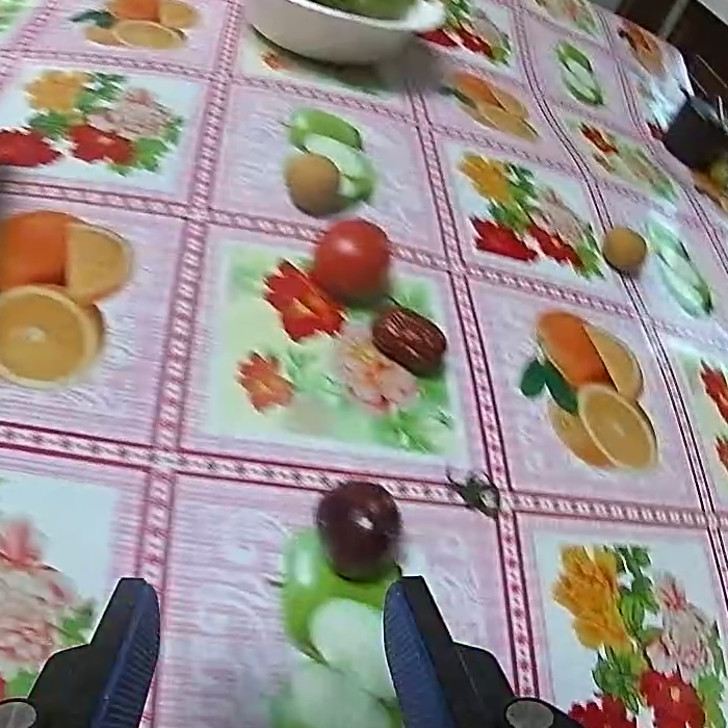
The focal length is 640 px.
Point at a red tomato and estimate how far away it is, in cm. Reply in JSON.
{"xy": [352, 257], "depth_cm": 24.3}
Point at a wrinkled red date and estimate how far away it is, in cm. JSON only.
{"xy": [409, 340], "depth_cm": 23.8}
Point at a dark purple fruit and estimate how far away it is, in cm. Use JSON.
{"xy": [357, 524], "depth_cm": 18.4}
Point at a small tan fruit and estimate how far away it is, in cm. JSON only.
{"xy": [625, 249], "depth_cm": 31.8}
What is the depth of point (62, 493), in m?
0.19
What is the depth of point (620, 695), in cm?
19.3
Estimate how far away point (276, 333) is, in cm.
24.4
